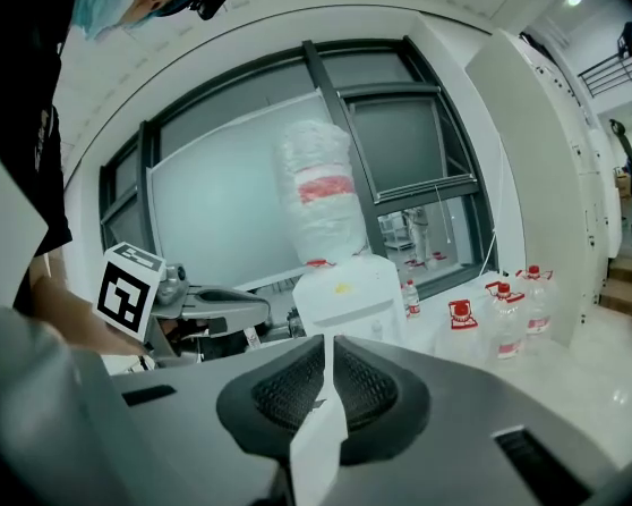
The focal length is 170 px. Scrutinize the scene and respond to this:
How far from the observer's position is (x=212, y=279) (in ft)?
4.148

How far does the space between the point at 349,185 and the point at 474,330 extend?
77.2 cm

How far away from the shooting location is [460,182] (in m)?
0.959

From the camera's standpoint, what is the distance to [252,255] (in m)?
1.213

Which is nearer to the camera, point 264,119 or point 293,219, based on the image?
point 293,219

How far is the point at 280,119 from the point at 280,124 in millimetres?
42

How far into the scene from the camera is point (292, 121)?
1.076m

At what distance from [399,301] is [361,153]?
952mm

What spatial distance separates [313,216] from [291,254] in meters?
0.718

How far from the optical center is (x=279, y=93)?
3.693ft

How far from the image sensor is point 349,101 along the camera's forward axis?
3.224ft

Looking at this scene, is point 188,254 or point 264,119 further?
point 188,254

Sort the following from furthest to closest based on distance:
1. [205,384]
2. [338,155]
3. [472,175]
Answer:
1. [472,175]
2. [338,155]
3. [205,384]

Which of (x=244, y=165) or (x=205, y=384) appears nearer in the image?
(x=205, y=384)

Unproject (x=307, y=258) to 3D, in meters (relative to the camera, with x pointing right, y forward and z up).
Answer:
(-0.029, 0.584, -0.017)

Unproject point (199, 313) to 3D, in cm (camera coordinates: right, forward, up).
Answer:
(-12.2, 15.9, -6.4)

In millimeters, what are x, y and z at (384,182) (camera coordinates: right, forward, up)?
(494, 1131, 515)

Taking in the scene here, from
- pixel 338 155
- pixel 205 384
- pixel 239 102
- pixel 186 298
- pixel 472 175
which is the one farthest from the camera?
pixel 239 102

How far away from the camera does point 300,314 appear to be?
50.7 cm

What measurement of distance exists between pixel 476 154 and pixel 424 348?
1.423 m

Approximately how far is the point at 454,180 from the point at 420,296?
0.882m

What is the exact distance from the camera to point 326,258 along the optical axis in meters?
0.534

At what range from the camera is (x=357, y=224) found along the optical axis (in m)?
0.523
